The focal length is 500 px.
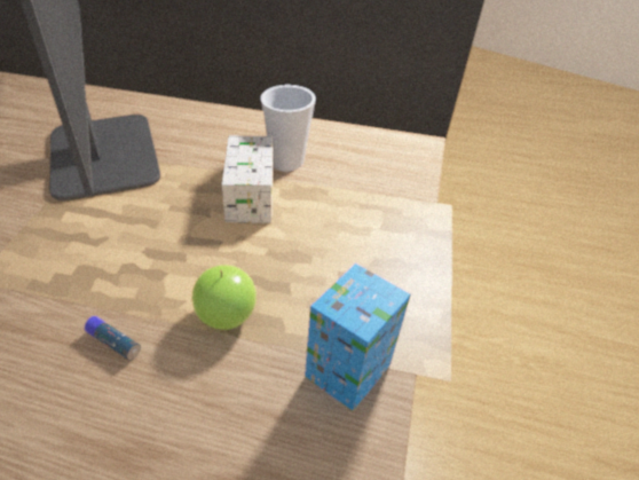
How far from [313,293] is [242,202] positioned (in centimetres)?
16.8

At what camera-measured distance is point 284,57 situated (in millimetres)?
997

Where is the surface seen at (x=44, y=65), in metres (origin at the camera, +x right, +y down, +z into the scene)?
(-0.244, -0.154, 0.430)

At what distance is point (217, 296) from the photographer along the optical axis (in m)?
0.54

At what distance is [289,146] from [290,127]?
0.03m

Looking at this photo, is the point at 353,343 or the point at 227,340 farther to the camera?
the point at 227,340

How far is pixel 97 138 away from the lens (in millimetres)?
844

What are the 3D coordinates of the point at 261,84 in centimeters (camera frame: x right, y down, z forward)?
(-12.1, -31.9, 104.4)

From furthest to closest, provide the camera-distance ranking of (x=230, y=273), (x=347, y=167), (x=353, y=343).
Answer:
1. (x=347, y=167)
2. (x=230, y=273)
3. (x=353, y=343)

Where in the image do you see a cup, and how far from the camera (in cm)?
(288, 124), 75.1 cm

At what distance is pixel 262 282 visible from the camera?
63.9cm

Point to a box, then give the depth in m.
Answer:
[354,333], 0.442 m

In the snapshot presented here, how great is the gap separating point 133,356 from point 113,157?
0.40m

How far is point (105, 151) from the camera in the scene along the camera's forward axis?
81.5cm

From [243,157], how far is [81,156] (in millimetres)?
259

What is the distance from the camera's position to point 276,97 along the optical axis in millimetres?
795

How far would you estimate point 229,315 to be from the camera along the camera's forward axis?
0.54 m

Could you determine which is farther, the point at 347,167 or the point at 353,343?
the point at 347,167

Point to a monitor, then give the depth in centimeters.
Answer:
[116,135], 85.2 centimeters

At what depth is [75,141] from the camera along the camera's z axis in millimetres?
485
